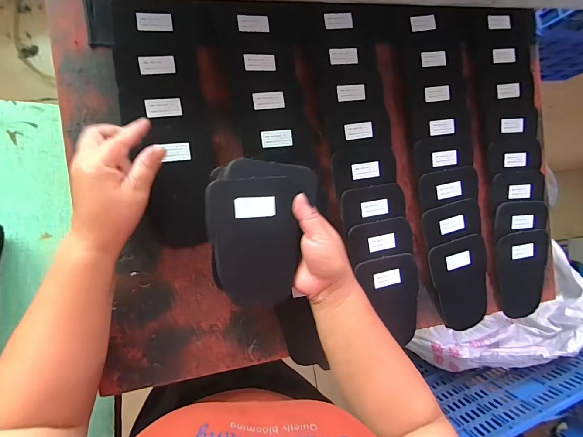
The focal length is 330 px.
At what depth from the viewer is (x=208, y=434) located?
27.1cm

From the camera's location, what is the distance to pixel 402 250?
47.2 cm

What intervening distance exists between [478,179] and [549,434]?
47.33 inches

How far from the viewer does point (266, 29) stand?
1.424ft

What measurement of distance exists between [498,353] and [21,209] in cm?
116.8

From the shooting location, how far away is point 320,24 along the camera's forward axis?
451mm

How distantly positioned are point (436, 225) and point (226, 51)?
0.378 meters

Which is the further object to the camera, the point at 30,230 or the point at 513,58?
the point at 513,58

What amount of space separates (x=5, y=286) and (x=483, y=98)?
2.431 ft

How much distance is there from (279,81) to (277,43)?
51mm

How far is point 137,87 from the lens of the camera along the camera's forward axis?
40.0 centimetres

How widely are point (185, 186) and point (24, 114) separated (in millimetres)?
255

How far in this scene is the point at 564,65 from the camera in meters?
1.338

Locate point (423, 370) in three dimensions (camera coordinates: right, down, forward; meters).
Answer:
(0.455, 0.523, 1.129)

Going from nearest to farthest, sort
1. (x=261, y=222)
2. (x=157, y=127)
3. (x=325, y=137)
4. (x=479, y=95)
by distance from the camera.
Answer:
1. (x=261, y=222)
2. (x=157, y=127)
3. (x=325, y=137)
4. (x=479, y=95)

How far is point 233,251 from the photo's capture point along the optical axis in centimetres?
35.8

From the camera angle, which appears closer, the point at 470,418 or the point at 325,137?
the point at 325,137

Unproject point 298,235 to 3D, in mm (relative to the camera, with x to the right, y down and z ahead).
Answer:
(9, 19, 368)

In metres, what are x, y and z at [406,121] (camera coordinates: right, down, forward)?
(0.168, -0.141, 0.479)

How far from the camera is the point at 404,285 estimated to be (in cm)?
47.3

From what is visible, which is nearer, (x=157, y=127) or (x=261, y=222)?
(x=261, y=222)

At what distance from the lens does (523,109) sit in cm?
51.1

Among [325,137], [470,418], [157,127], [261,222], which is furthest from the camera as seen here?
[470,418]
